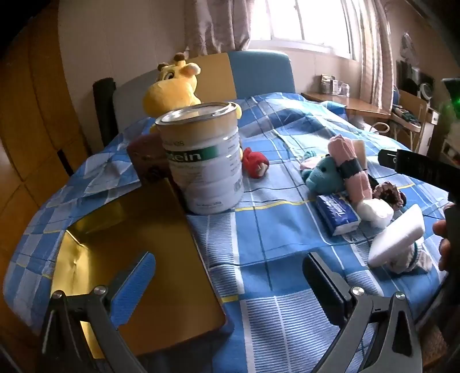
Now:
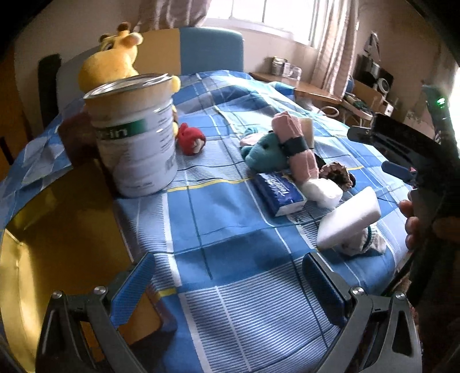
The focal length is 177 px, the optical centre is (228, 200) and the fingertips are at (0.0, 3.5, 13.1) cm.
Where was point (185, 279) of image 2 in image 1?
[248, 288]
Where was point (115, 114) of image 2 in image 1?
[188, 140]
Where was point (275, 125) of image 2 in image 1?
[331, 149]
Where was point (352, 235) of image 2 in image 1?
[399, 252]
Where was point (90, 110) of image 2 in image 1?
[162, 135]
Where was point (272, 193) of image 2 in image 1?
[330, 213]
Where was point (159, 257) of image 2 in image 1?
[225, 267]
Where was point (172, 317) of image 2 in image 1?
[231, 321]
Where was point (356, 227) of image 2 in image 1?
[403, 245]
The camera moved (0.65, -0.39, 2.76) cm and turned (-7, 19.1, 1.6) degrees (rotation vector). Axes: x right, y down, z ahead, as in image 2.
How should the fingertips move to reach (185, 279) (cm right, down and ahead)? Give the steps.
Same point in image 1: (248, 288)
Lens distortion: small
Corrected for the turn = (248, 288) rotated by (7, -19.1, -1.6) degrees = (191, 264)
Parallax in y = 264 - 279 = -15 px
Pixels from centre = 264 - 200 = 64 px
Depth = (focal length * move down - pixels from centre * move ahead) / parallax = (177 * (-0.39) - 64 * 2.76) / (-15) = (-69.03 - 176.64) / (-15) = -245.67 / (-15) = 16.4 cm
Right of the camera ≈ -4.4 cm
Down from the camera ≈ 8.1 cm
Offset = (right, down, depth) - fingertips = (-4.4, 8.1, 16.4) - (0.0, 3.5, 13.1) = (-4.4, 4.6, 3.3) cm
Between the fingers? no
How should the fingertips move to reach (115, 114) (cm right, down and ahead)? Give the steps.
Same point in image 1: (188, 140)
Lens distortion: too large to triangulate
Estimated depth ≈ 15.1 cm
Right of the camera ≈ -12.6 cm
Down from the camera ≈ -9.7 cm
Offset = (right, down, depth) - fingertips = (-12.6, -9.7, 15.1) - (0.0, 3.5, 13.1) = (-12.6, -13.2, 2.0) cm
Between the fingers? no
